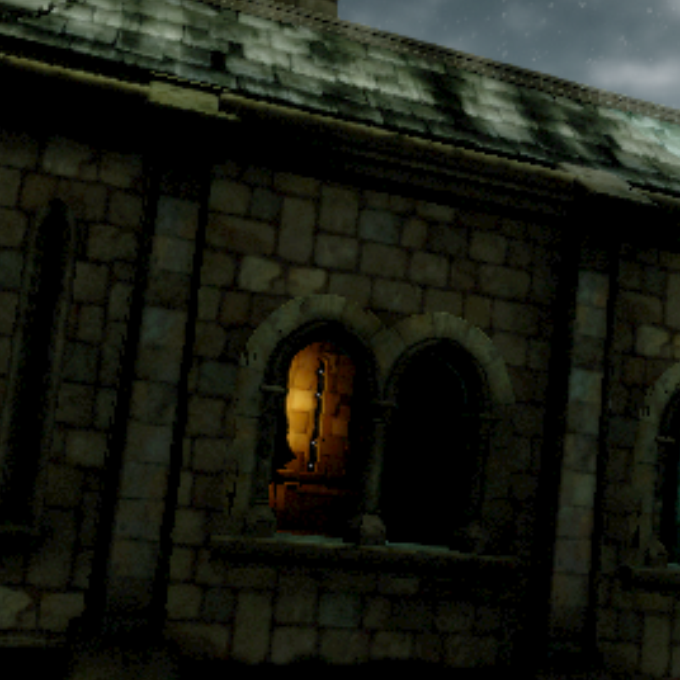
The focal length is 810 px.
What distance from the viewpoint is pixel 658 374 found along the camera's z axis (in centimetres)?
766

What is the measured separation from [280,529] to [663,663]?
11651 millimetres

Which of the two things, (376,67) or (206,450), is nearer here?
(206,450)

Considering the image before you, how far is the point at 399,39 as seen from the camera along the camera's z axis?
880cm

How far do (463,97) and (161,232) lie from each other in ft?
11.9

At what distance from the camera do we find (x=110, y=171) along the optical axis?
651cm

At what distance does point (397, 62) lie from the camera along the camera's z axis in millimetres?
8390

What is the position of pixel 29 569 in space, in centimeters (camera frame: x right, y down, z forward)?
(-234, 173, 598)

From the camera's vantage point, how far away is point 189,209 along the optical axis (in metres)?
6.55

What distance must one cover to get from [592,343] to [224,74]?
3980 millimetres

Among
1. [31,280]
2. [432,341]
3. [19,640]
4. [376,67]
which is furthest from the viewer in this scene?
[376,67]

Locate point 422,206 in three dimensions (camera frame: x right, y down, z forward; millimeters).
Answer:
(706, -1144, 7125)

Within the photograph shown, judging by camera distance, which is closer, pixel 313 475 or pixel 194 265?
pixel 194 265

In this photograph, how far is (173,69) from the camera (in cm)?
677

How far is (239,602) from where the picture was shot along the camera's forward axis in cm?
627

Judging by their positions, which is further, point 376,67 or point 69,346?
point 376,67

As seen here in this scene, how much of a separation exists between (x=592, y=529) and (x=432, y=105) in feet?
13.9

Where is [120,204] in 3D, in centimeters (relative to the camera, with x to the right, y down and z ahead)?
(-174, -106, 649)

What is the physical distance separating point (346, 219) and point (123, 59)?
2184 millimetres

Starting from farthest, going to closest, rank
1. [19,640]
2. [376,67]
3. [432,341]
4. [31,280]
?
[376,67] → [432,341] → [31,280] → [19,640]

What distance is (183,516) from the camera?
245 inches

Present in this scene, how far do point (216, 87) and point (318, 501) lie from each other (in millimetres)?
12990

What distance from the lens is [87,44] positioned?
22.0 ft
